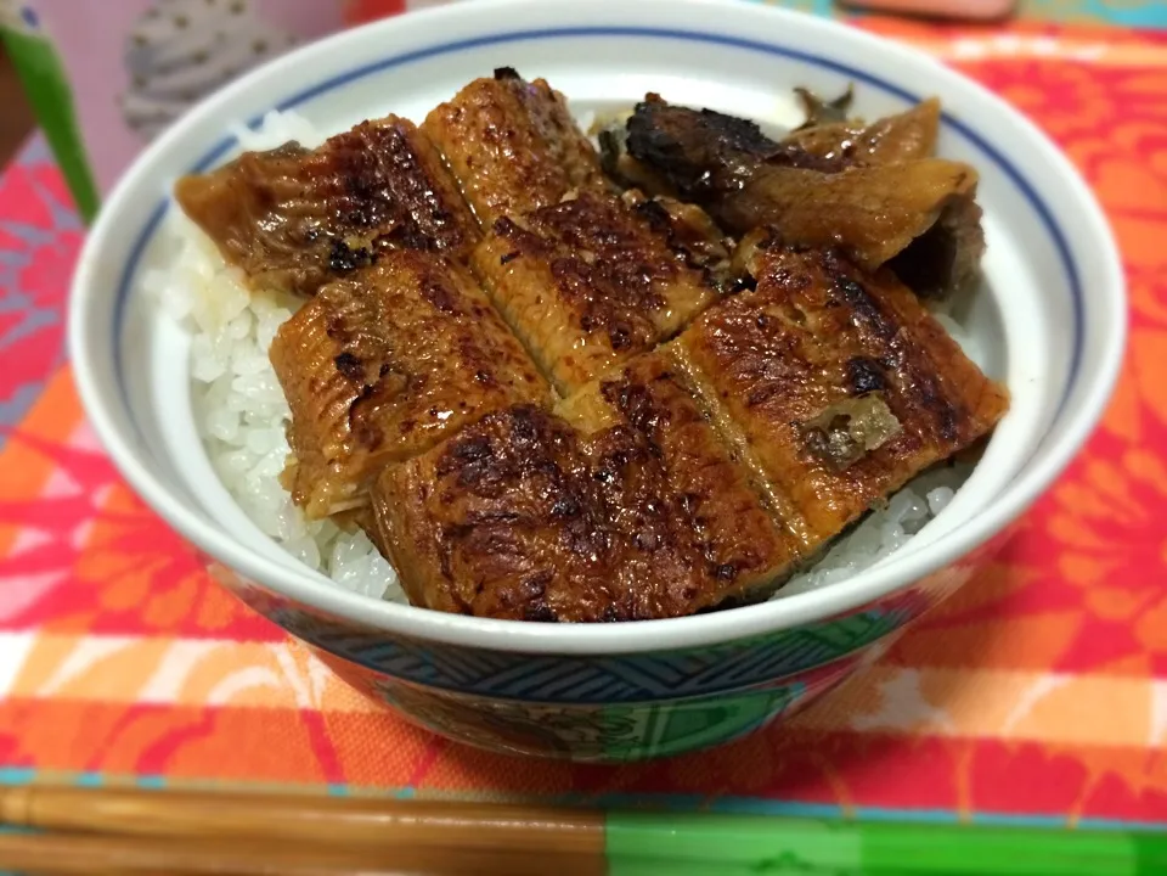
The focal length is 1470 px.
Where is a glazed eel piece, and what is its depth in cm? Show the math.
Location: (693, 459)
Edges: (401, 576), (960, 352)
Apparent size = √((960 - 401)² + (576 - 352)²) = 602 px
Actual size ≈ 8.3 cm
Distance from the camera = focal length × actual size / apparent size = 1470 × 8.3 / 602 = 20.3 cm
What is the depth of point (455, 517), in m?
0.20
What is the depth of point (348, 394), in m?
0.21
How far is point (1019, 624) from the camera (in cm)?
24.0
